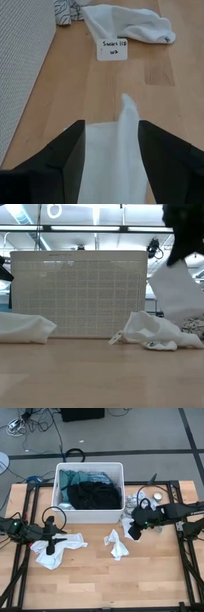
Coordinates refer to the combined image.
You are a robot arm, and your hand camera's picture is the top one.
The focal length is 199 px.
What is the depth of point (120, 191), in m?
0.181
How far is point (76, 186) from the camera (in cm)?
8.0
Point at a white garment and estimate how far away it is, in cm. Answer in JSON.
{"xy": [111, 162], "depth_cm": 20.3}
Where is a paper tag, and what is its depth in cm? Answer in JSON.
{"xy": [112, 49], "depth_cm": 31.9}
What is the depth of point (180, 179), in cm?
6.6
